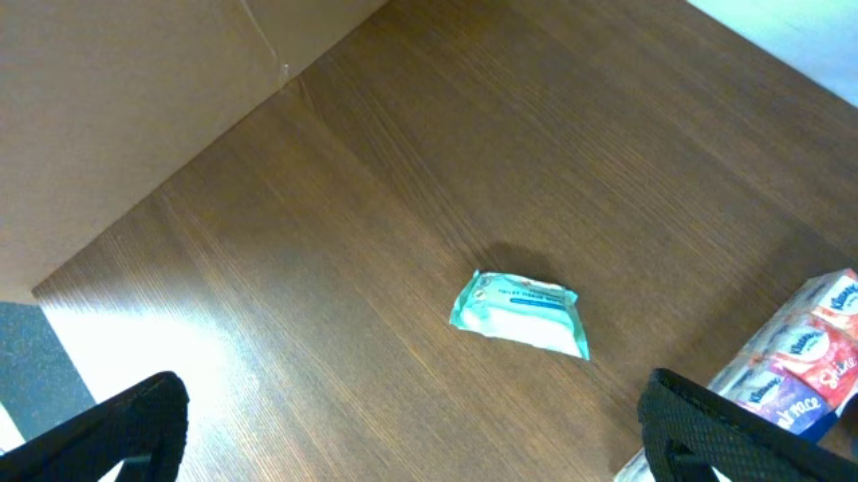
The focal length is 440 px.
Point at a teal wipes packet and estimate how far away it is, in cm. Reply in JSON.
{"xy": [516, 308], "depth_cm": 39.0}
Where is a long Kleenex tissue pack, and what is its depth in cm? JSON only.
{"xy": [787, 379], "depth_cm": 34.1}
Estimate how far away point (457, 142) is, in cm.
49.8
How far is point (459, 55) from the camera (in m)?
0.533
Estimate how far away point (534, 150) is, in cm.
48.6
